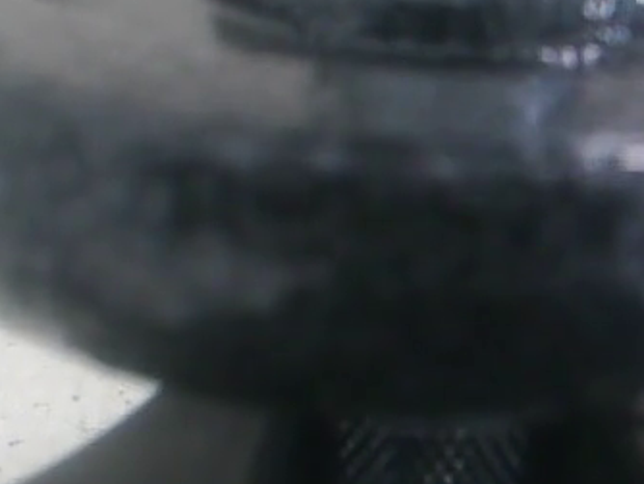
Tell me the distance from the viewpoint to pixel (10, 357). 19.5 cm
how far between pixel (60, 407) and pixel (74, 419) 0.3 cm
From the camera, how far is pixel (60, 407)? 19.5 cm
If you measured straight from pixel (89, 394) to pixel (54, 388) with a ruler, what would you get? 0.7 cm
